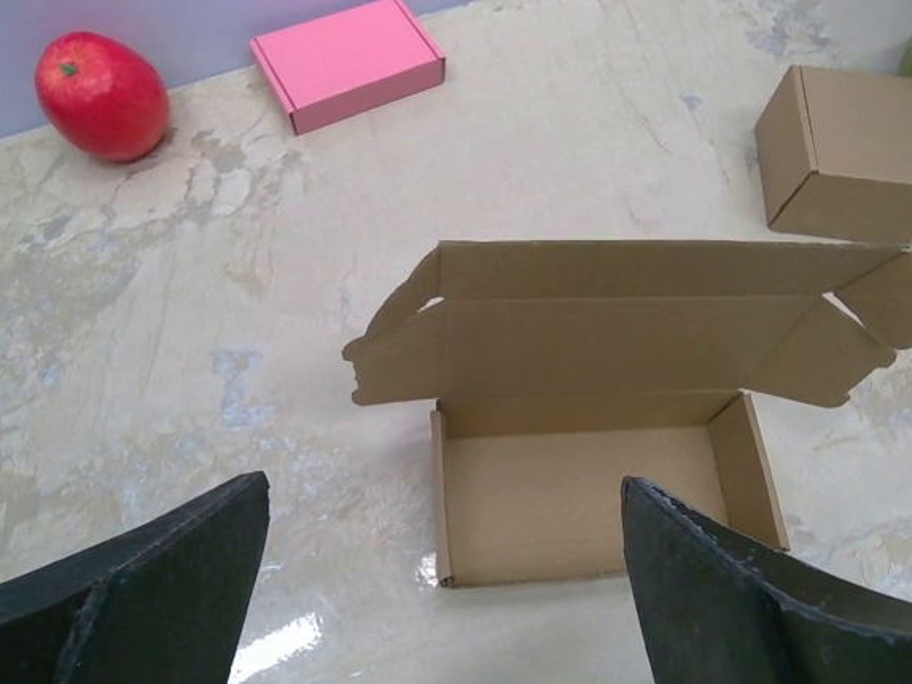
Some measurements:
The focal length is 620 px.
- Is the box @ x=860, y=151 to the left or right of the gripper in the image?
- Right
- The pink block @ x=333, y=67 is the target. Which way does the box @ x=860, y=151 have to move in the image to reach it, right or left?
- Left
